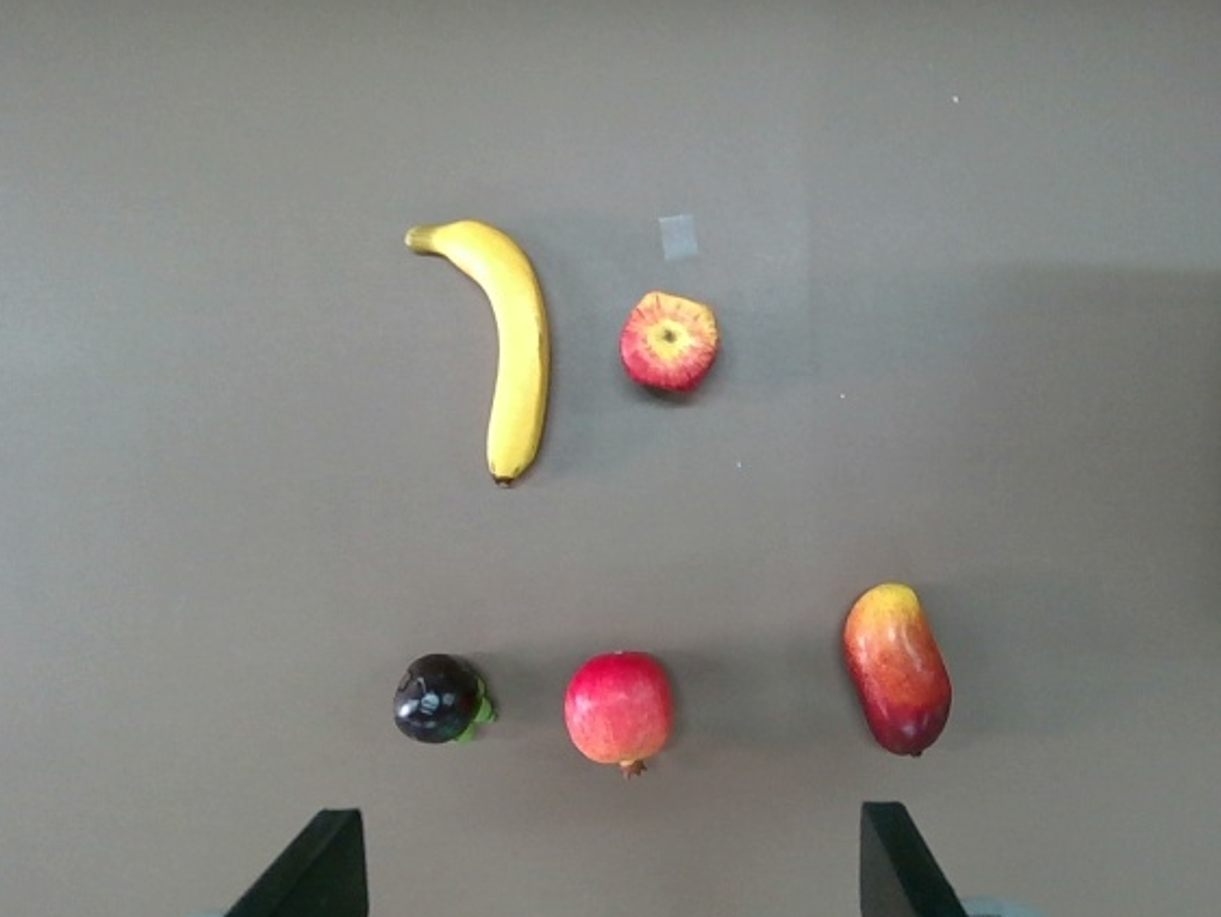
> If this photo were mirrored horizontally, would the banana appear to the left or right of the apple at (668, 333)?
[a] left [b] right
b
> On a slide of this picture viewed from its reverse side, which way from the banana is the apple, left or right?
[a] left [b] right
a
